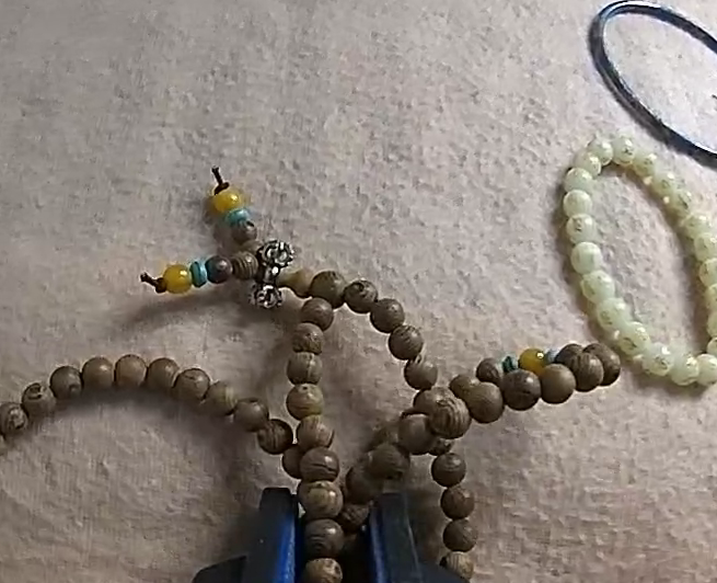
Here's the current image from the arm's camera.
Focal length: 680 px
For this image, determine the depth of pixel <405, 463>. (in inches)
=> 4.8 in
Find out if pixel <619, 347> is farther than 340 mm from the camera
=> No
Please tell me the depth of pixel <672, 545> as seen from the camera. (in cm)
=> 13.1 cm
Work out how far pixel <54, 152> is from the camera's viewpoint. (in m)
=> 0.145 m
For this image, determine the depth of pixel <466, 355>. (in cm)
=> 14.2 cm
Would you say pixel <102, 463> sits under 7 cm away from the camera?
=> No
